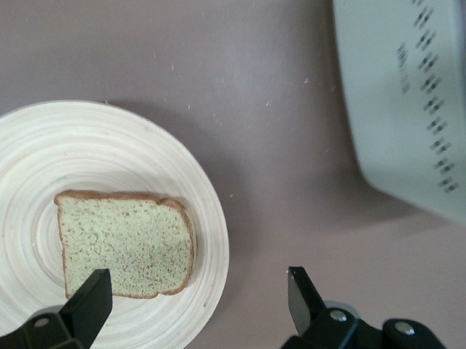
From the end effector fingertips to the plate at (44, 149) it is 0.22 m.
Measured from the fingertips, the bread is 0.16 m away.
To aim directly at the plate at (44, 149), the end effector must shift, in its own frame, up.
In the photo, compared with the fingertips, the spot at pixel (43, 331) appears lower.
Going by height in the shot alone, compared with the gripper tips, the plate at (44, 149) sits higher.
